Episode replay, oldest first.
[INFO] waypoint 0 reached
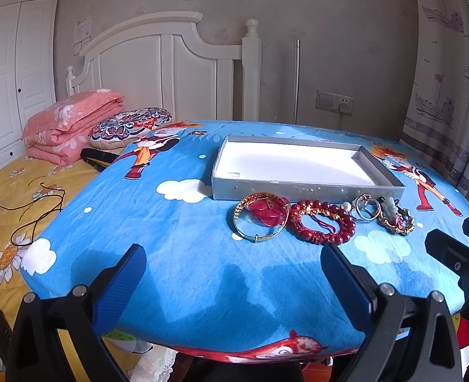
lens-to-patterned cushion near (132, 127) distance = 69.4 cm
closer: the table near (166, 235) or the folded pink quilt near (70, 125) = The table
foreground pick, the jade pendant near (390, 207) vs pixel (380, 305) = Pixel (380, 305)
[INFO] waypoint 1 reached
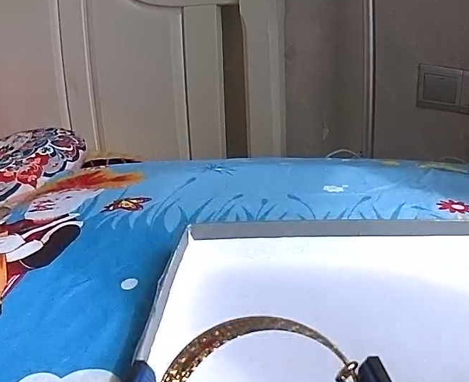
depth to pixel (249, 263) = 30.7 cm
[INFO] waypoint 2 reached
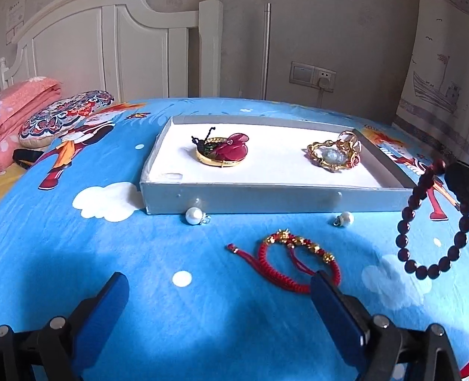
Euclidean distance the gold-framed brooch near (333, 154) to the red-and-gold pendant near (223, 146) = 13.8 cm
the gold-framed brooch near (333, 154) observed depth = 27.1 cm
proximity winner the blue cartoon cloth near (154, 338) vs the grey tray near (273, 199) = The blue cartoon cloth
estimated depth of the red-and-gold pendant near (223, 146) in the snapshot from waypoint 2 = 24.9 cm
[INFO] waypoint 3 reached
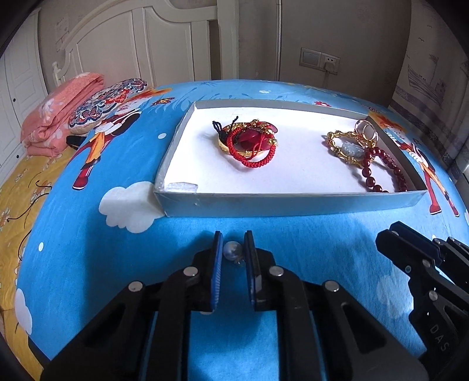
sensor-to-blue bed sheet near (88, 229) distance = 13.8 cm
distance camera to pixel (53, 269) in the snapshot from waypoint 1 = 34.1 cm
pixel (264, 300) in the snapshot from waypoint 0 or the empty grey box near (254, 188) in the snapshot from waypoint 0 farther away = The empty grey box near (254, 188) in the snapshot from waypoint 0
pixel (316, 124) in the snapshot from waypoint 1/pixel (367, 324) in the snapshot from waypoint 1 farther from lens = Pixel (316, 124) in the snapshot from waypoint 1
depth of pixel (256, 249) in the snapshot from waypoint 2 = 16.9 cm
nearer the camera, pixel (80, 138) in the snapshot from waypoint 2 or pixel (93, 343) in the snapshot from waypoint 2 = Pixel (93, 343) in the snapshot from waypoint 2
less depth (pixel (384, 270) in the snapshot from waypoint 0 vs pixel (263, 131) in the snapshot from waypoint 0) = Pixel (384, 270) in the snapshot from waypoint 0
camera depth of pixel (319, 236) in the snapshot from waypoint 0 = 21.4 cm
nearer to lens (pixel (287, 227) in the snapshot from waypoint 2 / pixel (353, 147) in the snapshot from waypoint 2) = Pixel (287, 227) in the snapshot from waypoint 2
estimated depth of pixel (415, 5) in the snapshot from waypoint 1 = 75.6 cm
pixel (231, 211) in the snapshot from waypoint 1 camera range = 42.2 cm
